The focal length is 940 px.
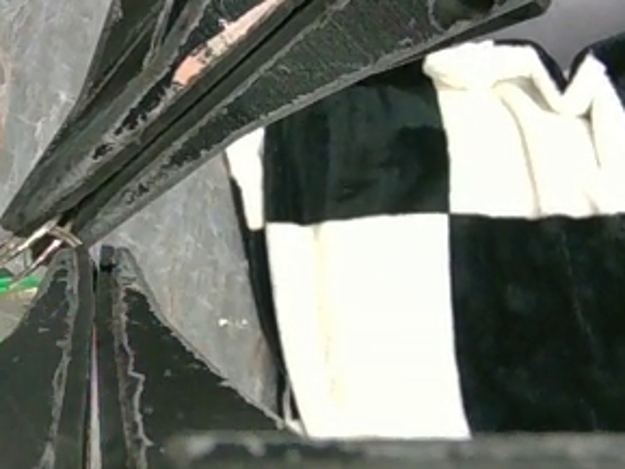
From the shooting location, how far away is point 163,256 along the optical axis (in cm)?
57.8

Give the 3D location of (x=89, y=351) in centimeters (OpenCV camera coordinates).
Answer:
(-2.4, 1.3, 10.0)

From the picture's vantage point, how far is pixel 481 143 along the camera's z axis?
24.76 inches

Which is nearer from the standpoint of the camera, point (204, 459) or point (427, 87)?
point (204, 459)

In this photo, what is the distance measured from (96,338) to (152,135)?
0.05m

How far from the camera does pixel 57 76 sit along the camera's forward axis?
0.50 m

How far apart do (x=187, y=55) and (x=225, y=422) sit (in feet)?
0.25

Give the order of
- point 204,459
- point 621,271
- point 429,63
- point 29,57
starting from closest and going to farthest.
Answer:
point 204,459
point 29,57
point 621,271
point 429,63

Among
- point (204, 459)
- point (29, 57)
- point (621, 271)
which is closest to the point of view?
point (204, 459)

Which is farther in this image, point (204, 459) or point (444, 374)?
point (444, 374)

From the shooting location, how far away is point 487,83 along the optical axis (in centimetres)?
64.5

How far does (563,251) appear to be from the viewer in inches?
23.72

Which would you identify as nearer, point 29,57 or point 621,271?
point 29,57

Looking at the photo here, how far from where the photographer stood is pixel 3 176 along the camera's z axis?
0.47 m

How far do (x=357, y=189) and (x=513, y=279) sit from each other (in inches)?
4.28

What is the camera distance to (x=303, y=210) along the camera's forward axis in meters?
0.64

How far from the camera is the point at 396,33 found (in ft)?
0.46

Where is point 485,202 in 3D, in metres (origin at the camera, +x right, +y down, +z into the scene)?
(0.103, -0.021, 0.616)

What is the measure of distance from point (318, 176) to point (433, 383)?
15.0 centimetres

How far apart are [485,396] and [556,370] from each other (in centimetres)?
4.4

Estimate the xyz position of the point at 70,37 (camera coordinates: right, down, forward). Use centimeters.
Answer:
(-13.7, -11.1, 51.1)

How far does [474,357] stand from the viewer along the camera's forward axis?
614 millimetres
